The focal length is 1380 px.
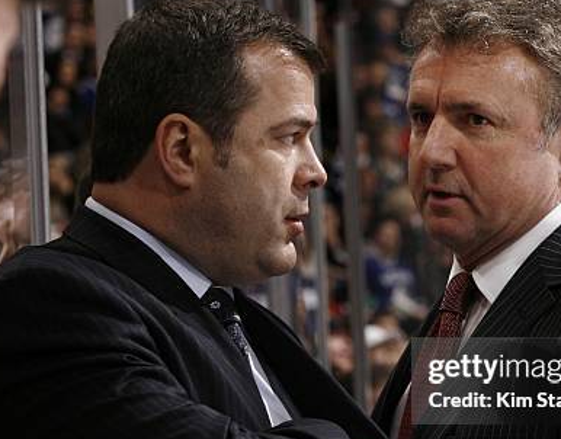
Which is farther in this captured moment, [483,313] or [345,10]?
[345,10]

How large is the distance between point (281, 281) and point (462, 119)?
1167 millimetres

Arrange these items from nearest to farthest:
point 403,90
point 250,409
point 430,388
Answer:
1. point 250,409
2. point 430,388
3. point 403,90

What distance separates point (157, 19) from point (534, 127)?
68 centimetres

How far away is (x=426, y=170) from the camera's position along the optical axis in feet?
6.99

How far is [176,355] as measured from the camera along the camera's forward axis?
153 centimetres

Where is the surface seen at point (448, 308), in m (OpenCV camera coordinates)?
(0.26, 0.14, 2.16)

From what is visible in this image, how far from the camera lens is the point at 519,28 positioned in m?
2.06

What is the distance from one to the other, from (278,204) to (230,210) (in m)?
0.06

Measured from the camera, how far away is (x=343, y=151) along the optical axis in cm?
411

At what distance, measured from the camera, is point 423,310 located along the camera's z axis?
13.9 ft

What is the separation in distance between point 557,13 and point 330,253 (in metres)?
5.97

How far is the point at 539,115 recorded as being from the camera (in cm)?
207

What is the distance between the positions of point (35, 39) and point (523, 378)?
92cm

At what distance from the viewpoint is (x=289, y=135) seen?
1677 millimetres

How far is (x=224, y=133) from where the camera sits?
163 centimetres

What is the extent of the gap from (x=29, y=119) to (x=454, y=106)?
66cm

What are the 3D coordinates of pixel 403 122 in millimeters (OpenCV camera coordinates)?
(400, -315, 4513)

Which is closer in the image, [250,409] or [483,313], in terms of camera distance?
[250,409]

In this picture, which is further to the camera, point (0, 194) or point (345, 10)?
point (345, 10)

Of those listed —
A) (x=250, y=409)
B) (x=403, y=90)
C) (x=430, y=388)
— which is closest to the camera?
(x=250, y=409)

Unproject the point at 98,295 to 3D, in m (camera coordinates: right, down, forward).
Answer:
(-0.19, 0.08, 1.47)

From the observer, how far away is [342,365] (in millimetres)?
5537
